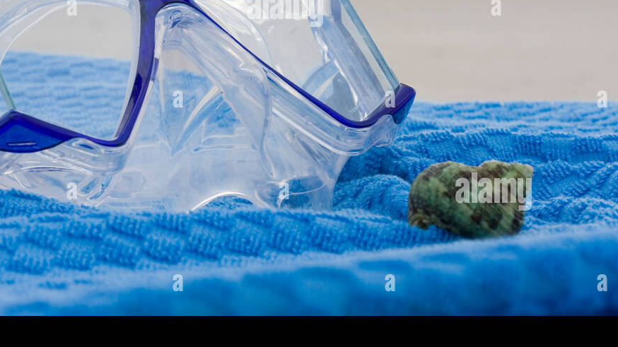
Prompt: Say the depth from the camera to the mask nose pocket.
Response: 45 cm

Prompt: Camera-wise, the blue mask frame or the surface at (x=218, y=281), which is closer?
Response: the surface at (x=218, y=281)

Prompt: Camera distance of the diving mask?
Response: 44 cm

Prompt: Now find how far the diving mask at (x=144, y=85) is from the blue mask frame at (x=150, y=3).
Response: 3 cm

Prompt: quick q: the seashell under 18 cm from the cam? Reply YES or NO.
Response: NO

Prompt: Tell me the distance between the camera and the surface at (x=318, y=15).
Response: 48 cm

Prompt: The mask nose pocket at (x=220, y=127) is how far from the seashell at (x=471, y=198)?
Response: 9 cm

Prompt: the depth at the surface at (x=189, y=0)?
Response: 45 cm

